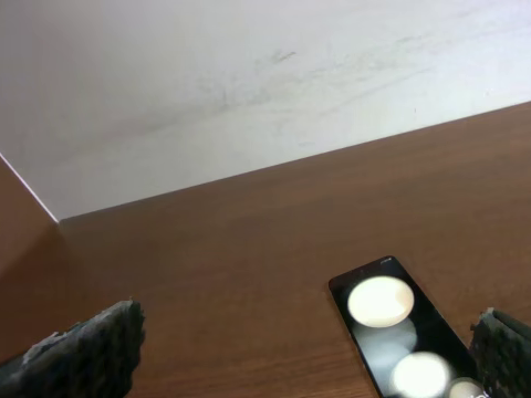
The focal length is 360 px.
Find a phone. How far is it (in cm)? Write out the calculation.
Location: (419, 363)
Endpoints: (361, 360), (443, 320)
Span in the image = sqrt((443 - 361)**2 + (360 - 320)**2) = 91 px
Actual span ~ 7.1 cm
Distance from the camera = focal length * actual span / span in the image = 360 * 7.1 / 91 = 28.1 cm
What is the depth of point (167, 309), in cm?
39.0
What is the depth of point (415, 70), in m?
0.561
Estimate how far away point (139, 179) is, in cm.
66.1
